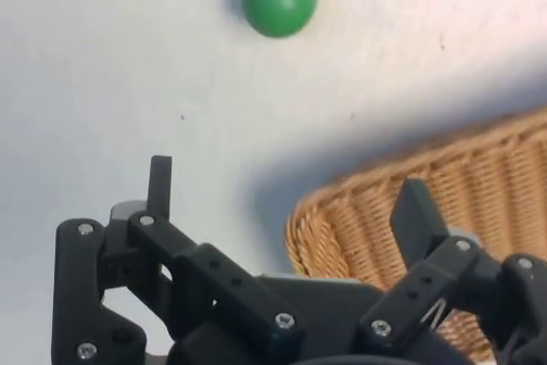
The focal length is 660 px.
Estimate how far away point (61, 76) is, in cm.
43.2
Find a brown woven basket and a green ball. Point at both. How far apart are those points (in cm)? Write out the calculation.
Brown woven basket: pixel (487, 178), depth ≈ 46.2 cm
Green ball: pixel (275, 19), depth ≈ 36.6 cm
Gap in the image plane ≈ 17.5 cm
Depth gap = 46.2 − 36.6 = 9.6 cm
Total distance = √(gap in the image plane² + depth gap²) = √(17.5² + 9.6²) = 20.0 cm
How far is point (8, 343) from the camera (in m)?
0.593
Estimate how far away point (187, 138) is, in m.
0.458
